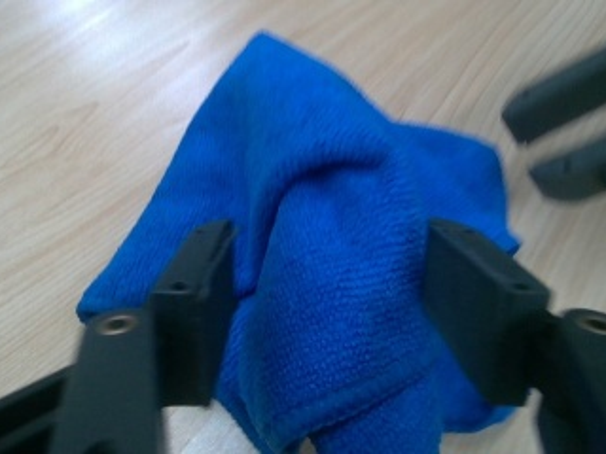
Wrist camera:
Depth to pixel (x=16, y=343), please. 15.5cm
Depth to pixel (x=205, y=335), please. 7.2cm
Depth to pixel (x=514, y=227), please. 17.8cm
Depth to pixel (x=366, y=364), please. 8.4cm
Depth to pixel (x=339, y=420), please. 8.4cm
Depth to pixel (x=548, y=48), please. 24.7cm
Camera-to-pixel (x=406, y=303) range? 9.2cm
